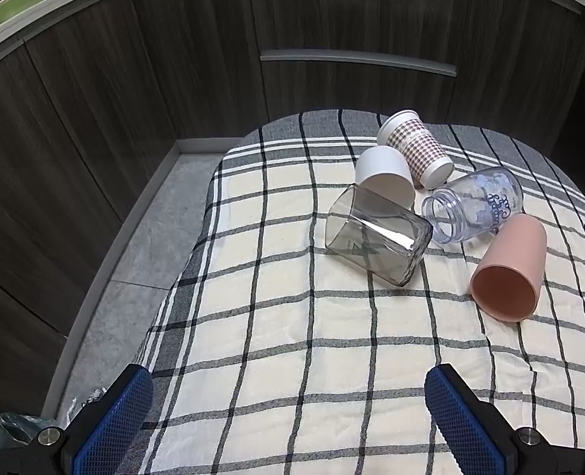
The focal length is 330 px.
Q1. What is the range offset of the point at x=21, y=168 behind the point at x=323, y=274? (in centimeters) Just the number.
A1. 21.1

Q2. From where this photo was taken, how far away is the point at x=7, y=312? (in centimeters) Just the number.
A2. 52.9

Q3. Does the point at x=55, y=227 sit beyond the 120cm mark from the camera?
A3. no

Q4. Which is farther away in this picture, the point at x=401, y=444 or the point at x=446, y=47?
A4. point at x=446, y=47

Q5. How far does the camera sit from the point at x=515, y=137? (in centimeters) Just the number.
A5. 93.2

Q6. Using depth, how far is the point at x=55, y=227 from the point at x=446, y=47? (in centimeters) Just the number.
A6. 117.7

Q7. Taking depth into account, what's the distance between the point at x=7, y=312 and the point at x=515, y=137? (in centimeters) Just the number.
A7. 157.0

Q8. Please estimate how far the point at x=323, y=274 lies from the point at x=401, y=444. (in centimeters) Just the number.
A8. 18.6

